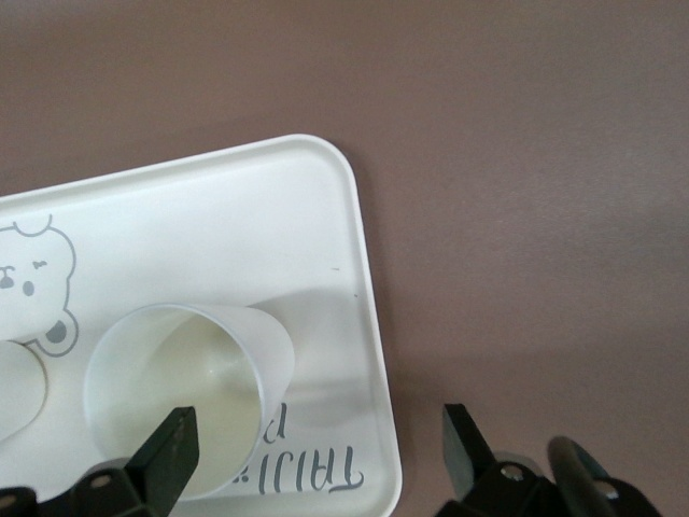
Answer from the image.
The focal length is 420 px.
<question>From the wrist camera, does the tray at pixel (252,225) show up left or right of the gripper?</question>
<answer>left</answer>
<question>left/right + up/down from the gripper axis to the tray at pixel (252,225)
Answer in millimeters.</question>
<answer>44 to the left, then 70 up</answer>
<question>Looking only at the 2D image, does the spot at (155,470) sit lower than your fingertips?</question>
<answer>yes</answer>
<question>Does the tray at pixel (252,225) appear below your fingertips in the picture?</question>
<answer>no</answer>
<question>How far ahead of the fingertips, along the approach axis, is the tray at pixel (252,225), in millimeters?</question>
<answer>89</answer>
